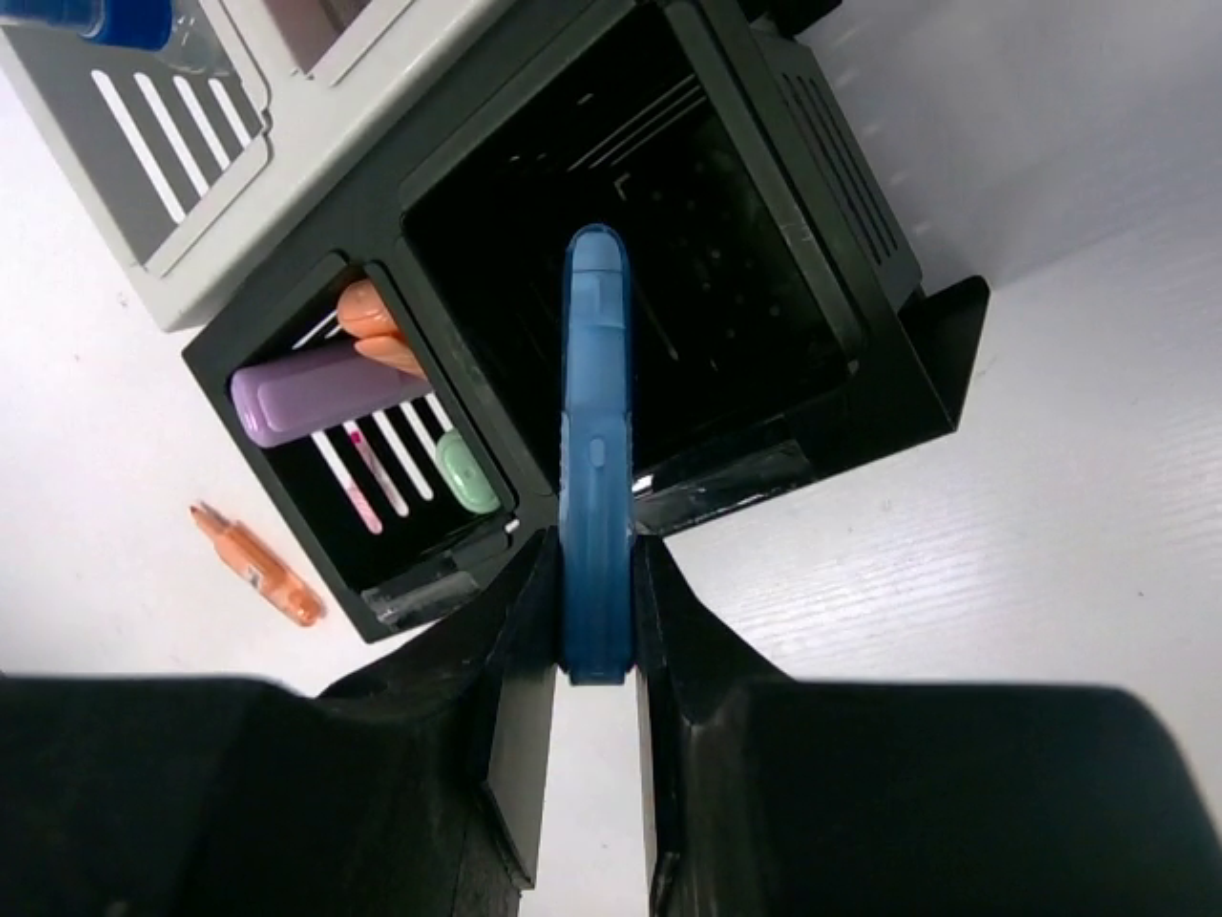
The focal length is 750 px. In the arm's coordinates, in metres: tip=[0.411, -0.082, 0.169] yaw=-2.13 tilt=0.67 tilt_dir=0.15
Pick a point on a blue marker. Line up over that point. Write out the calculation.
Blue marker: at (596, 421)
Going straight down, the gripper lands at: (642, 511)
Error right in the image: about 0.002 m
Error up in the image: about 0.029 m
Image right, in the arm's axes = (cos(yaw), sin(yaw)) = (cos(-2.13), sin(-2.13)) = (-0.531, -0.848)
Image up, in the arm's axes = (-sin(yaw), cos(yaw)) = (0.848, -0.531)
Move = error right * image right + error up * image up = 0.002 * (-0.531, -0.848) + 0.029 * (0.848, -0.531) = (0.024, -0.017) m
Goal = tip + move = (0.411, -0.082) + (0.024, -0.017) = (0.435, -0.099) m
Distance to move = sqrt(0.024^2 + (-0.017)^2) = 0.029 m
Lined up before the move (within 0.02 m)? 0.029 >= 0.02, so no
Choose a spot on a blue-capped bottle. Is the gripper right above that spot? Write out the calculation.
Blue-capped bottle: at (172, 29)
Going straight down, the gripper lands at: (642, 511)
Error right in the image: about -0.145 m
Error up in the image: about 0.105 m
Image right, in the arm's axes = (cos(yaw), sin(yaw)) = (cos(-2.13), sin(-2.13)) = (-0.531, -0.848)
Image up, in the arm's axes = (-sin(yaw), cos(yaw)) = (0.848, -0.531)
Move = error right * image right + error up * image up = -0.145 * (-0.531, -0.848) + 0.105 * (0.848, -0.531) = (0.166, 0.067) m
Goal = tip + move = (0.411, -0.082) + (0.166, 0.067) = (0.577, -0.015) m
Distance to move = sqrt(0.166^2 + 0.067^2) = 0.179 m
Lined up (within 0.02 m)? 0.179 >= 0.02, so no
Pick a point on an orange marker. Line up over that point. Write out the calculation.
Orange marker: at (235, 543)
Going straight down, the gripper lands at: (642, 511)
Error right in the image: about -0.347 m
Error up in the image: about -0.153 m
Image right, in the arm's axes = (cos(yaw), sin(yaw)) = (cos(-2.13), sin(-2.13)) = (-0.531, -0.848)
Image up, in the arm's axes = (-sin(yaw), cos(yaw)) = (0.848, -0.531)
Move = error right * image right + error up * image up = -0.347 * (-0.531, -0.848) + (-0.153) * (0.848, -0.531) = (0.055, 0.375) m
Goal = tip + move = (0.411, -0.082) + (0.055, 0.375) = (0.466, 0.293) m
Distance to move = sqrt(0.055^2 + 0.375^2) = 0.379 m
Lined up before the move (within 0.02 m)? 0.379 >= 0.02, so no
